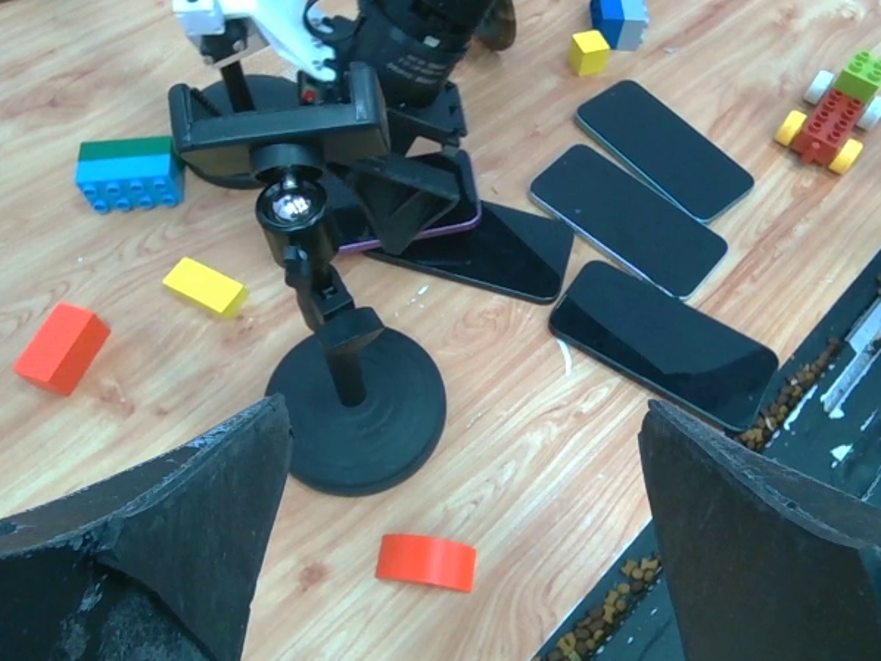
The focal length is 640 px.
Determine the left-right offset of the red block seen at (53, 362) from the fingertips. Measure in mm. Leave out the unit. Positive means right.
-251
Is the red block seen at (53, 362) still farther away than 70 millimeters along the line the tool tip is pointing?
Yep.
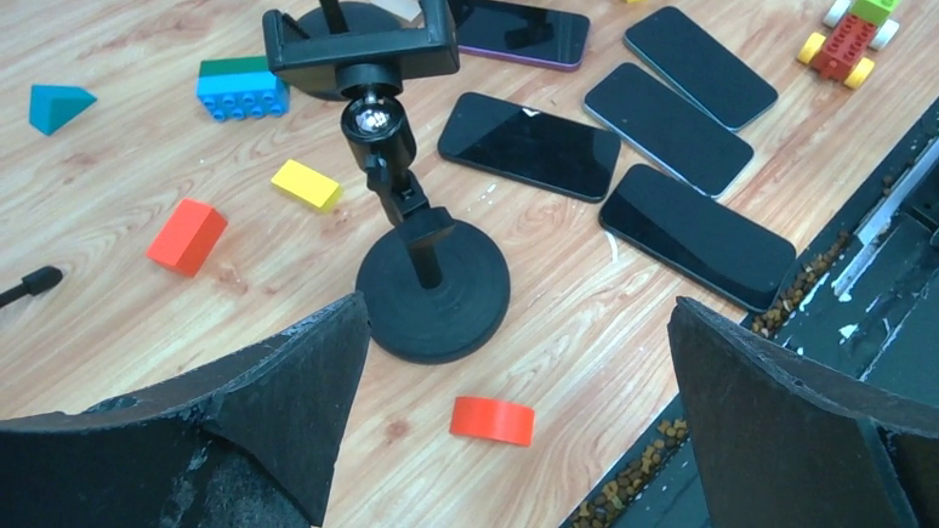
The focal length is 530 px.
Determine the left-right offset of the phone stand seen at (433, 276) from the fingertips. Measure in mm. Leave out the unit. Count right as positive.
-60
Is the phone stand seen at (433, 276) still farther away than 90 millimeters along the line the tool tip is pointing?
Yep.
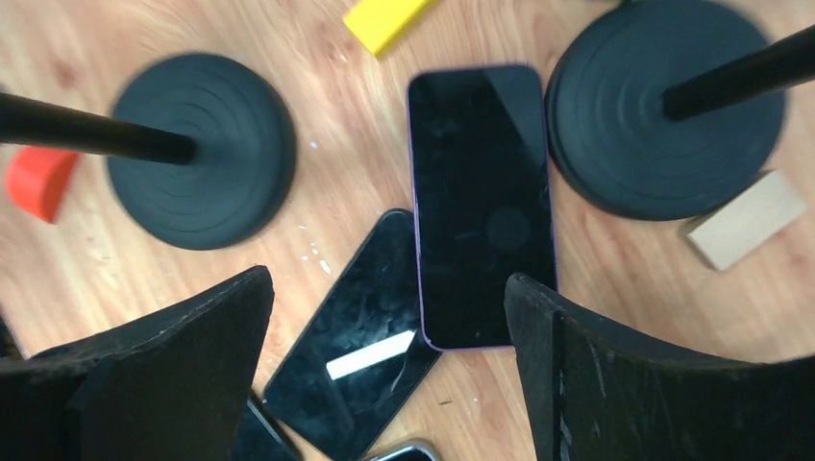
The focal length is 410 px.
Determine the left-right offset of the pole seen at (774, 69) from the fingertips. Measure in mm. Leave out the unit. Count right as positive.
127
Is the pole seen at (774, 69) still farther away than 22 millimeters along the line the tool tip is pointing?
Yep.
